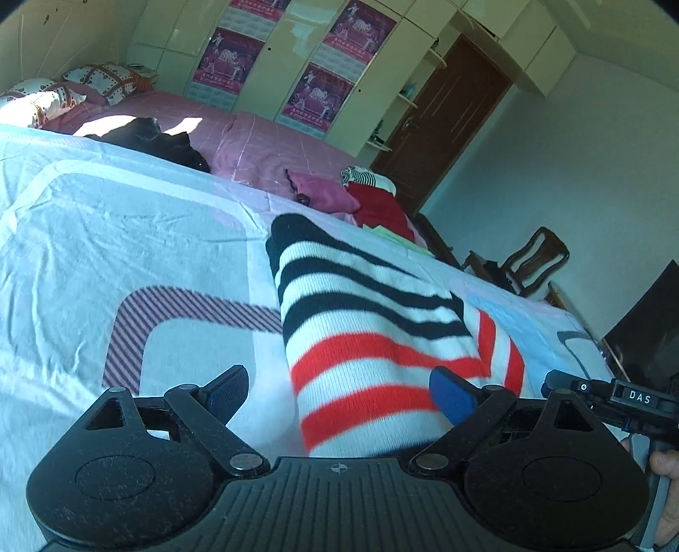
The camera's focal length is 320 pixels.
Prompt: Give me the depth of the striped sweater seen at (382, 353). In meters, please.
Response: About 0.178 m

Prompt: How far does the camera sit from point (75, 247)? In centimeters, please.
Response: About 17.0 cm

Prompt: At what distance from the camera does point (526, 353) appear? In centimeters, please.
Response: About 45.1 cm

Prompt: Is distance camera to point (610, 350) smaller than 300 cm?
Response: Yes

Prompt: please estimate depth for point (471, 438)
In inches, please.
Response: About 2.7 in

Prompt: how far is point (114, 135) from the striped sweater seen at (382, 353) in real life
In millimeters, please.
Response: About 848 mm

